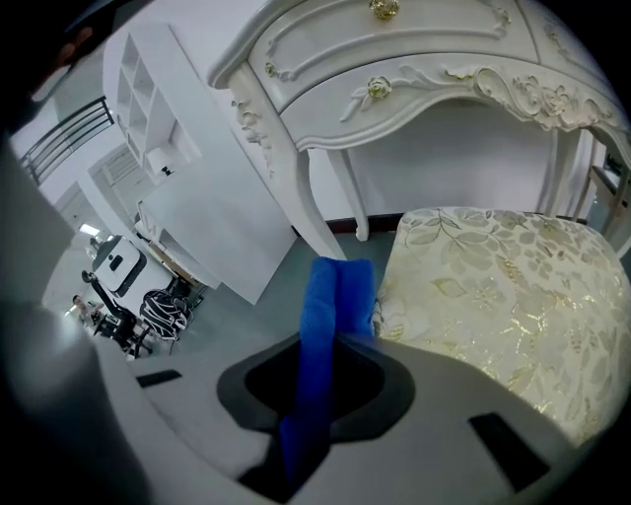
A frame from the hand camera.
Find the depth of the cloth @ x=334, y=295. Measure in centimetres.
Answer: Roughly 10.9cm from the viewpoint.
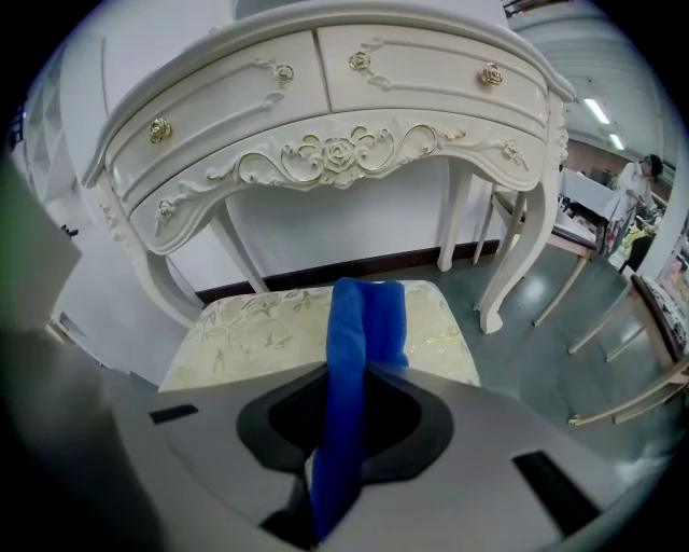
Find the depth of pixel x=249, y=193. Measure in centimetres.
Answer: Roughly 52.5cm from the viewpoint.
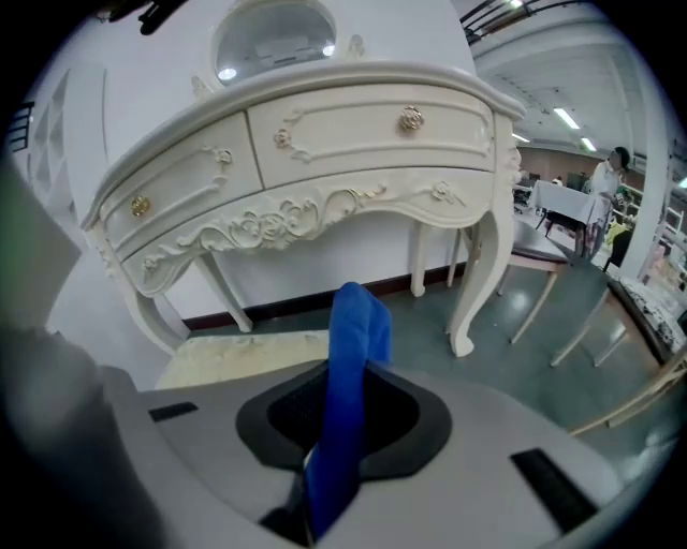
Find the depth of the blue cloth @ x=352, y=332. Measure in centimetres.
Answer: Roughly 10.1cm from the viewpoint.
